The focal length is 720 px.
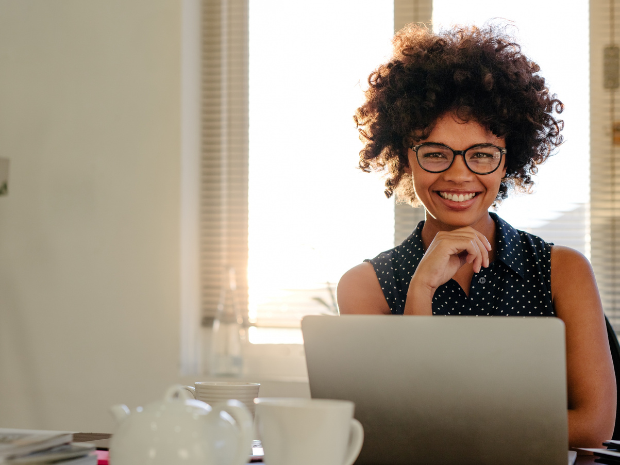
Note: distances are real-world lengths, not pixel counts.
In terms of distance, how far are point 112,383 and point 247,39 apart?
1410mm

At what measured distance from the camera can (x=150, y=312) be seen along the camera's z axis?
262 centimetres

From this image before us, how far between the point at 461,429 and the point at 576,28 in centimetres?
219

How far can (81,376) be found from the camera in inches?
104

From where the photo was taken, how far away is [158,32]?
266 cm

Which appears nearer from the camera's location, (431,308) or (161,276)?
(431,308)

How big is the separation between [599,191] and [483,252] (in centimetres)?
133

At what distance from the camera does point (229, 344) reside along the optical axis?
2.63m

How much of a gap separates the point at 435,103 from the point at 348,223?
117 centimetres

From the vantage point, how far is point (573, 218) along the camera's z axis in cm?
257

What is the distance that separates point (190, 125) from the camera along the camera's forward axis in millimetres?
2726

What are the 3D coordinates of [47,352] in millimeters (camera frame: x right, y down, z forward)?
(-981, 448, 2669)

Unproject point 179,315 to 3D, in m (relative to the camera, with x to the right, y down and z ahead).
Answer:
(-0.48, 0.30, 2.61)

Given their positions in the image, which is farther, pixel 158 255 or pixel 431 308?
pixel 158 255

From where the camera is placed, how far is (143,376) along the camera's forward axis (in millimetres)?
2600

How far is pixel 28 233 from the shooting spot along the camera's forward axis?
2704 mm

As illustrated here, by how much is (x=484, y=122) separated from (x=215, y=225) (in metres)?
1.45

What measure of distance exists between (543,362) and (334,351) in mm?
227

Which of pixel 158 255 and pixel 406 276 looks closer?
pixel 406 276

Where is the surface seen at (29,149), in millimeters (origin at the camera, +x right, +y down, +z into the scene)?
(-1059, -313, 2716)

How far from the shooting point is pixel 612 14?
258 centimetres
